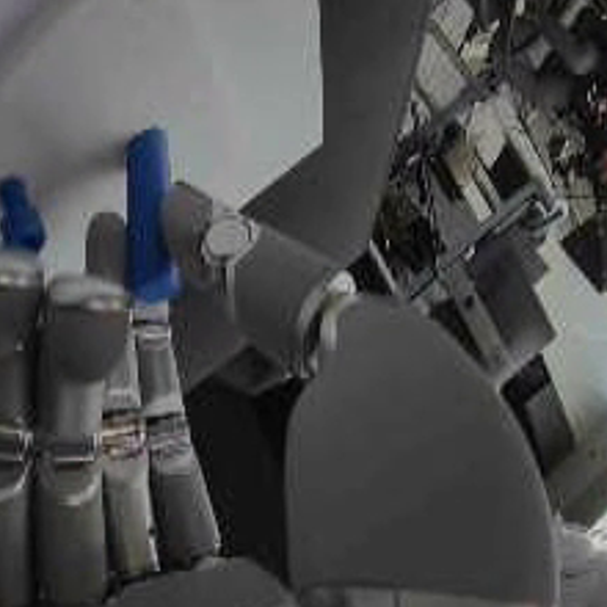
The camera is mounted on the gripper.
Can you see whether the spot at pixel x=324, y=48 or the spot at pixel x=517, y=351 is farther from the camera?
the spot at pixel x=517, y=351
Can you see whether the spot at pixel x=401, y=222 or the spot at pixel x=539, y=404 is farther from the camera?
the spot at pixel x=539, y=404
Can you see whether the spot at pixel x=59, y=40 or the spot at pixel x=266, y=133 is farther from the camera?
the spot at pixel x=266, y=133
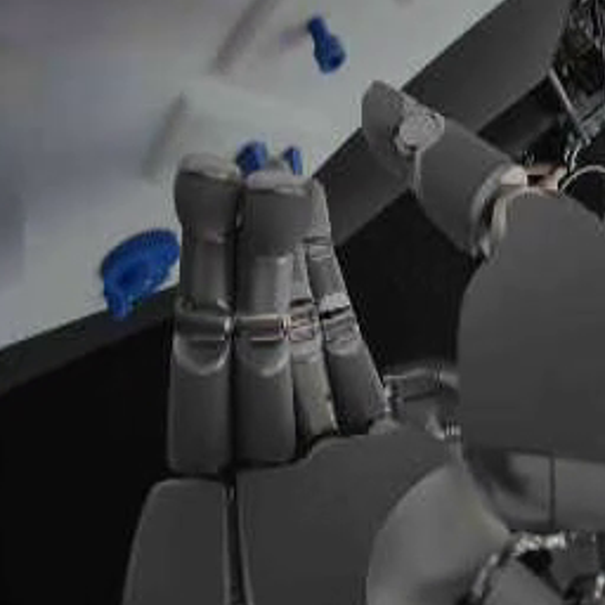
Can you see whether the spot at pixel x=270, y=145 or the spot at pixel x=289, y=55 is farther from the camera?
the spot at pixel x=270, y=145
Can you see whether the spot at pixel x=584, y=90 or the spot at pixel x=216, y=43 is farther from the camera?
the spot at pixel x=584, y=90
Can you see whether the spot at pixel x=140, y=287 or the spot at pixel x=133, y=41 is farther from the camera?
the spot at pixel x=140, y=287
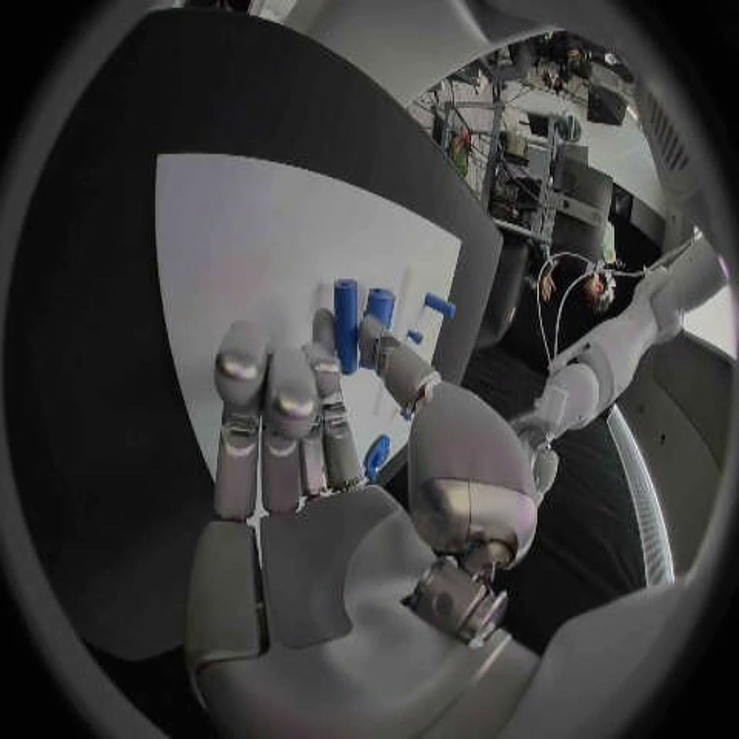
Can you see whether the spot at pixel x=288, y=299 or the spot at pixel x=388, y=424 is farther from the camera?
the spot at pixel x=388, y=424
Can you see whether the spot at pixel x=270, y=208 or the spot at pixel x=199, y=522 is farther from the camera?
the spot at pixel x=199, y=522
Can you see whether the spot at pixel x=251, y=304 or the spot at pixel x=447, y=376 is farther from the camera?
the spot at pixel x=447, y=376
